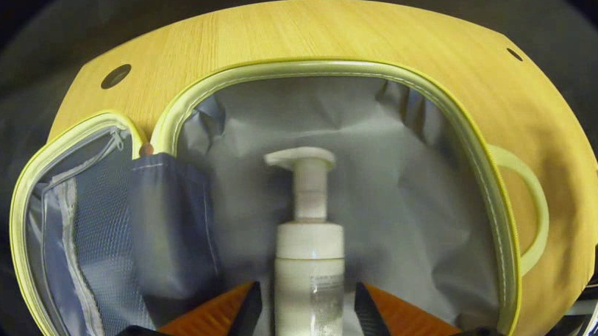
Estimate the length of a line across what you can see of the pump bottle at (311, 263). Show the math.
Actual size ~ 4.3 cm
Endpoints: (274, 266), (344, 262)
Size in pixels = sqrt((344 - 274)**2 + (266 - 262)**2) = 70 px
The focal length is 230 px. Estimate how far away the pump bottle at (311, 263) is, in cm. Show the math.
Distance from the camera = focal length * actual size / size in pixels = 230 * 4.3 / 70 = 14.1 cm
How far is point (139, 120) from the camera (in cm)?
21.6
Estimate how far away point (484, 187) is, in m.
0.13
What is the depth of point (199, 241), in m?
0.15
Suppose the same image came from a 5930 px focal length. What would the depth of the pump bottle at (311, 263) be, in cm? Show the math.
Distance from the camera = focal length * actual size / size in pixels = 5930 * 4.3 / 70 = 364.3 cm
